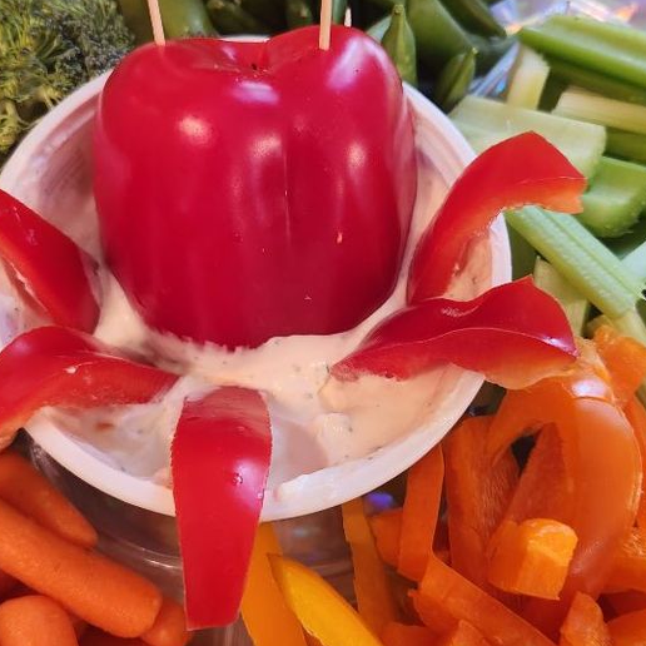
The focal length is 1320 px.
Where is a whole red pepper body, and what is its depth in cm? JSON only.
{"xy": [254, 183], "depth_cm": 30.5}
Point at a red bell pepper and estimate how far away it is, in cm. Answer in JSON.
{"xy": [470, 337], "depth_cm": 29.6}
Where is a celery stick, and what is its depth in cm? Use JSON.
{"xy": [632, 59], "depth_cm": 40.2}
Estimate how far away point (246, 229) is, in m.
0.312
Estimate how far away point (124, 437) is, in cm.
32.0
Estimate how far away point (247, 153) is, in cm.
30.0
